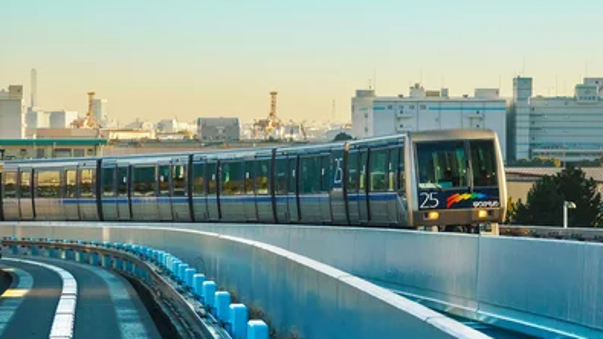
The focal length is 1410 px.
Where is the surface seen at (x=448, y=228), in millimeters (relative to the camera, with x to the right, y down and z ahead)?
(3797, 1522, 36555)

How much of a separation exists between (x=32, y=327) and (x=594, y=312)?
8835mm

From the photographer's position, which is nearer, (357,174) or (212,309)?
(212,309)

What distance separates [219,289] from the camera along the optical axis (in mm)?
22152

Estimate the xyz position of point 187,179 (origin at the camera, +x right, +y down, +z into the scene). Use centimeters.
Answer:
(-419, 36, 5167)

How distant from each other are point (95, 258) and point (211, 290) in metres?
21.1

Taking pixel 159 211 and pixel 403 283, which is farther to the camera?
pixel 159 211

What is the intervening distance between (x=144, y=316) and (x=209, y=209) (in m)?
28.3

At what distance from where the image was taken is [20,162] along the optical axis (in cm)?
5830

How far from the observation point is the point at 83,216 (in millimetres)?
56894

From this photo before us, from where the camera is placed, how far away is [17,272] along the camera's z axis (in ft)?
112

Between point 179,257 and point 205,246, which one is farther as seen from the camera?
point 179,257

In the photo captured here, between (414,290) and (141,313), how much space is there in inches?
176

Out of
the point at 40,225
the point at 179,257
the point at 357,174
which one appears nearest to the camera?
the point at 179,257

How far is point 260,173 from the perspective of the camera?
46681 millimetres

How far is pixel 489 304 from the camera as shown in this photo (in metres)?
18.2

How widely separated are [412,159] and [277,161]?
10387 mm

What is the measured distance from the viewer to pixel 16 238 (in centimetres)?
4672

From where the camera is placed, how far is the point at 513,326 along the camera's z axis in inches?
678

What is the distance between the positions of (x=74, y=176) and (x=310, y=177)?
16.7m

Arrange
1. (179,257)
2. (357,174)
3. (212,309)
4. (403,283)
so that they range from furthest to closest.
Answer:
1. (357,174)
2. (179,257)
3. (403,283)
4. (212,309)

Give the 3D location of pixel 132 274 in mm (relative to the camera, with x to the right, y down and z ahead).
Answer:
(-3973, 2451, 33153)

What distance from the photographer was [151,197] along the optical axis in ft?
176
